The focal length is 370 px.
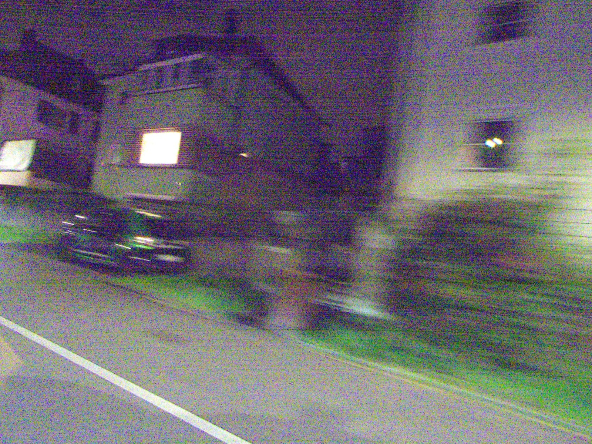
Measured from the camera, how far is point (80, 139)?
2397 cm

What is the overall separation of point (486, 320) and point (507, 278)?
0.67 meters

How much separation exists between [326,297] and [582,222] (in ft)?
16.9

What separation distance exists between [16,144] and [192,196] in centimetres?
1342

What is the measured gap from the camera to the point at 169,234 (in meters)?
8.35

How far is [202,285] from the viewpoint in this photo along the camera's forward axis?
7.89 meters

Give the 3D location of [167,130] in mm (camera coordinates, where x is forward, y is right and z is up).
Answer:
(13613, -4811, 3302)

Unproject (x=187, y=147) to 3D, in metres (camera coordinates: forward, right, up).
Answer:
(12.85, -3.82, 2.53)

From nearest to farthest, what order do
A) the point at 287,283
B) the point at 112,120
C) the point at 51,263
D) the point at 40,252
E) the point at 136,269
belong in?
the point at 287,283, the point at 136,269, the point at 51,263, the point at 40,252, the point at 112,120

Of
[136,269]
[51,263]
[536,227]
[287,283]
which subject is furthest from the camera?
[51,263]

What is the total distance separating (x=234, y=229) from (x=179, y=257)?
5.05 ft

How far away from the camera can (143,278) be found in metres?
7.64

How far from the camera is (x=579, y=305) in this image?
4.42 metres

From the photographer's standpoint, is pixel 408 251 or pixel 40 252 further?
pixel 40 252

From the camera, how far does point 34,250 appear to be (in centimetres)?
1048

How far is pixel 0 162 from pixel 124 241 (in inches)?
693

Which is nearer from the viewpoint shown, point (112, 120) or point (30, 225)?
point (30, 225)

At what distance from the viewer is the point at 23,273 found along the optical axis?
7.13m

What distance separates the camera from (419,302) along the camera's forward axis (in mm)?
4780

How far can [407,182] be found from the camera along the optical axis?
8854 millimetres

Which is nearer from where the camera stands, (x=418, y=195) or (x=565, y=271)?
(x=565, y=271)

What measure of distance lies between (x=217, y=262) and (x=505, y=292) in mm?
6383

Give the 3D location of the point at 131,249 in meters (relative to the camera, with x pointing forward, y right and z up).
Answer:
(7.76, -3.55, -0.58)
